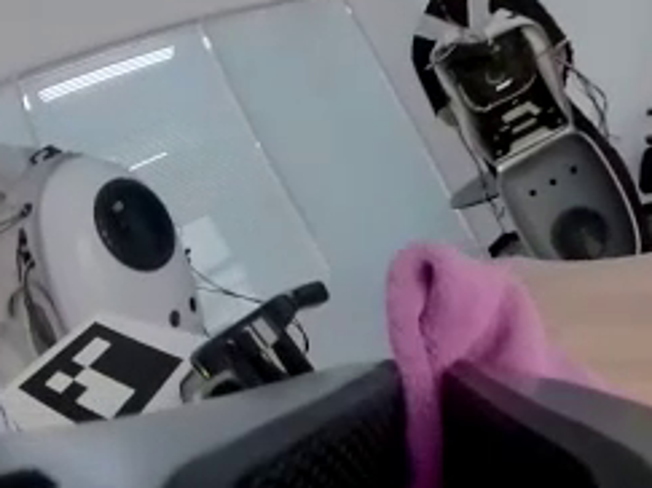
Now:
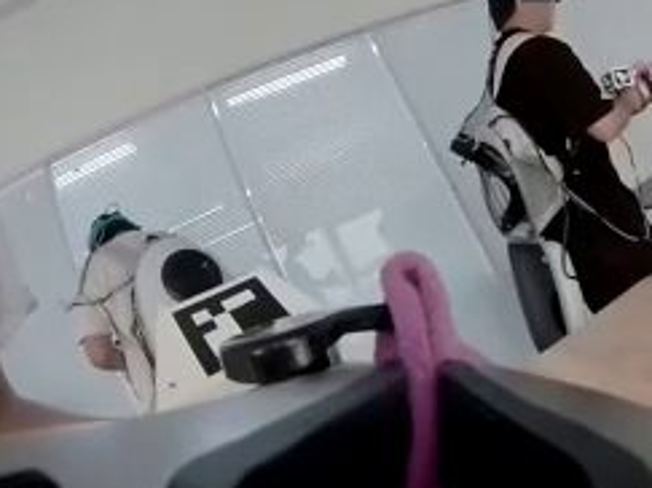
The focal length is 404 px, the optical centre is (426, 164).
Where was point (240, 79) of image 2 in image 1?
[56, 67]
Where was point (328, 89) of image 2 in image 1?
[153, 83]
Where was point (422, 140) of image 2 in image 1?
[254, 141]
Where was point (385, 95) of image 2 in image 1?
[215, 92]
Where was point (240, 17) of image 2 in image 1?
out of view
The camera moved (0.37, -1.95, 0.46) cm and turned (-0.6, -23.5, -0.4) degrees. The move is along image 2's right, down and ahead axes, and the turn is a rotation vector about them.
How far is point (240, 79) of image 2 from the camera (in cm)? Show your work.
Same point in image 1: (56, 67)
Lens distortion: too large to triangulate
Depth by eye ≈ 231.0 cm
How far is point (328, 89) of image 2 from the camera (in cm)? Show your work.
Same point in image 1: (153, 83)
Lens distortion: too large to triangulate
Depth by eye ≈ 240.5 cm
